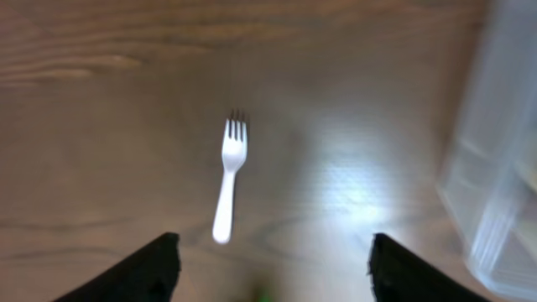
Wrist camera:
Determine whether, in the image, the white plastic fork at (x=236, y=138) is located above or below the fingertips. above
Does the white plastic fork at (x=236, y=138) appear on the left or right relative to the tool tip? left
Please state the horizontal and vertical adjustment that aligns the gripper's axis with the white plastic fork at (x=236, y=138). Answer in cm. left by 3.5 / down by 3.7
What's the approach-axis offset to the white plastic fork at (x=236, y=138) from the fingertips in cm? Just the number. 18.1
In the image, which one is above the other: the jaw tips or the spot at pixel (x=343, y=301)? the jaw tips
